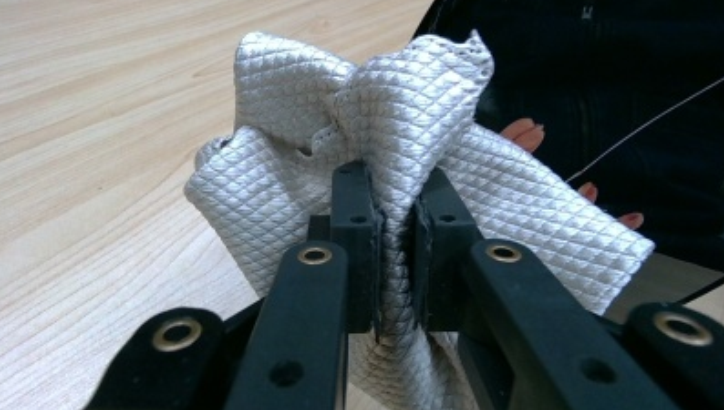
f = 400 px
Q1. What depth would a depth sensor at the camera report for the spot at pixel 61,148? (in cm) A rough figure will do.
A1. 22

Q2. Distance from the diamond-textured fabric seen at 400,170 to the spot at pixel 165,31? (in cm) A rough figure will do.
A2. 30

Q3. I need to know if the diamond-textured fabric seen at 400,170 is closer than 20 centimeters to the camera. Reply YES or NO.
A3. YES

Q4. The spot at pixel 137,283 or the spot at pixel 549,226, farther from camera?
A4. spot at pixel 137,283

Q5. Calculate the distance from the spot at pixel 166,73 to the spot at pixel 549,226. (in cm) A rough figure will do.
A5. 27

Q6. What's the distance from my viewpoint to the spot at pixel 314,254? (in cm) A rough figure will do.
A6. 7

Q7. I'd like to know the distance between the spot at pixel 61,148 and the spot at pixel 137,283. (in cm) A rough figure will do.
A7. 10

